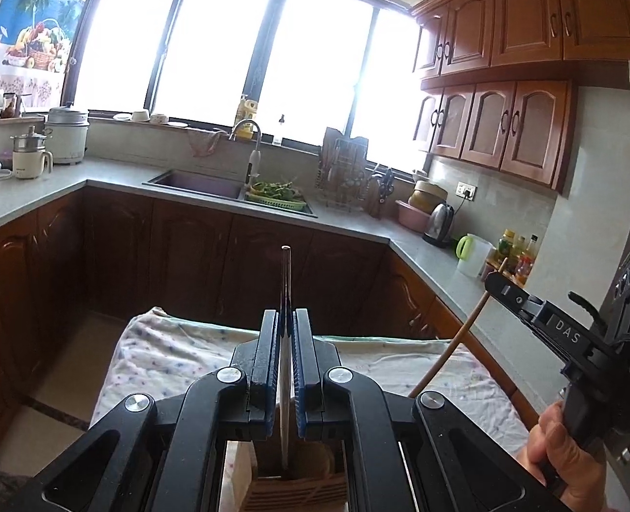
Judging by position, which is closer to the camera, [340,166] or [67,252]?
[67,252]

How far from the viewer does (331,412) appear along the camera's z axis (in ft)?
0.242

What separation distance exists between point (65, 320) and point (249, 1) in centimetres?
216.9

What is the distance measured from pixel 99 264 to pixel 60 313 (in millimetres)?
314

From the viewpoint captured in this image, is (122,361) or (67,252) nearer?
(122,361)

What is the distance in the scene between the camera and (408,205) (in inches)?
66.87

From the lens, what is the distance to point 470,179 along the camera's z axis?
5.241 ft

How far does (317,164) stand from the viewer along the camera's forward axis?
1681mm

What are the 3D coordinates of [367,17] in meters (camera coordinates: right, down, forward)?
(0.421, -1.625, 1.564)

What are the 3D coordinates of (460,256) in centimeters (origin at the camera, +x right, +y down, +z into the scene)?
(60.9, 0.7, 115.2)

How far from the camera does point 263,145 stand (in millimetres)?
1600

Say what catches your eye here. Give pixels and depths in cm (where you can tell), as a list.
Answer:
- slatted wooden utensil holder (291,488): 21.6 cm
- slim metal utensil handle (285,277)

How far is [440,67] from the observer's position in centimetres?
128.1

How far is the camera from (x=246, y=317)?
4.678ft

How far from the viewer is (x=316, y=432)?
70 millimetres

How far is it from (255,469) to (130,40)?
2287mm

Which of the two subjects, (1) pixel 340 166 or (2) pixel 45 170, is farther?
(1) pixel 340 166

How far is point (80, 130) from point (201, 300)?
3.725ft
